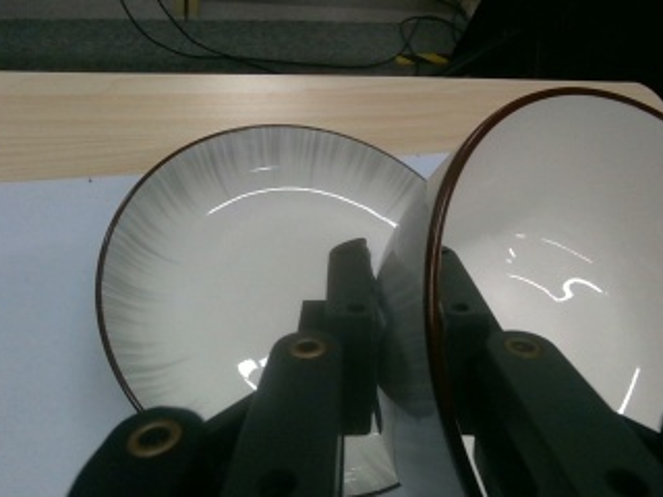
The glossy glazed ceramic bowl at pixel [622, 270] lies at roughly 14 cm from the camera.
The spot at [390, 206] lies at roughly 25 cm from the camera.
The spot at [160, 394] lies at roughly 17 cm from the camera.
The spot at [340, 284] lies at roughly 9 cm from the camera.
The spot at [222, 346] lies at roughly 19 cm from the camera.
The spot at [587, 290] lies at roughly 14 cm from the camera.
